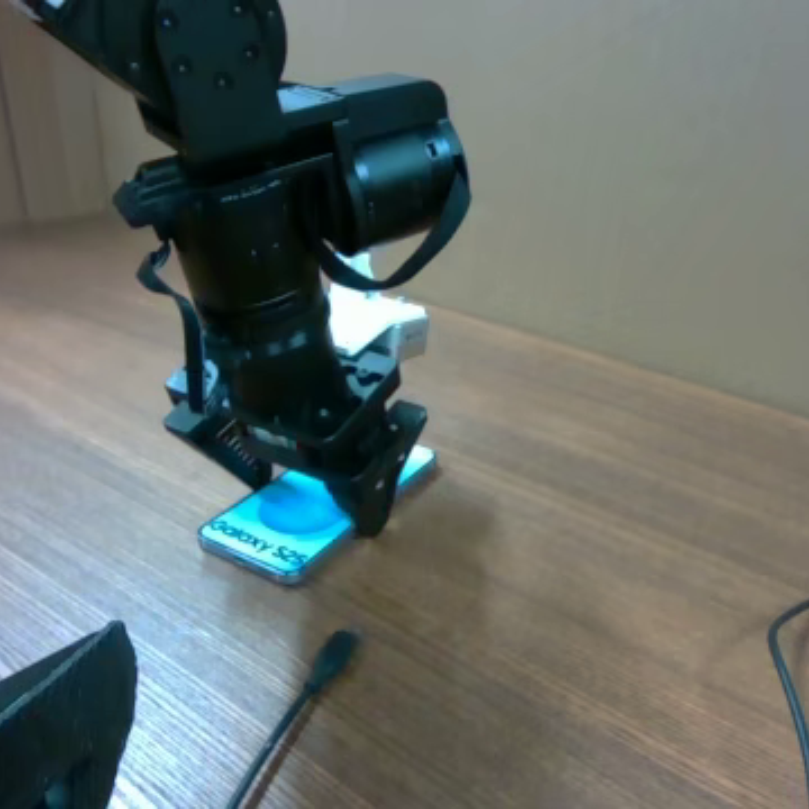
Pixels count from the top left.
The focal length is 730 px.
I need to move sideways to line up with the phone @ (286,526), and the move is 10.9 cm left.
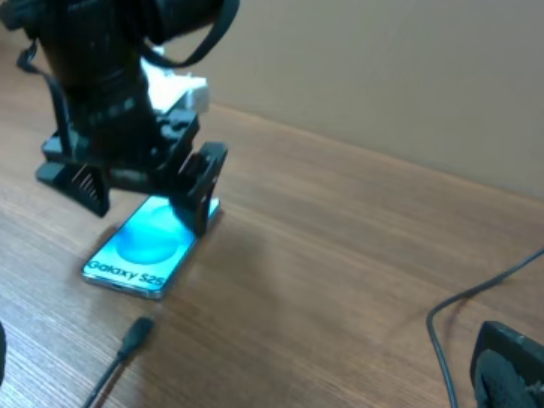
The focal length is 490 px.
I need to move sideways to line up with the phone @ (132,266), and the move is 8.4 cm left.
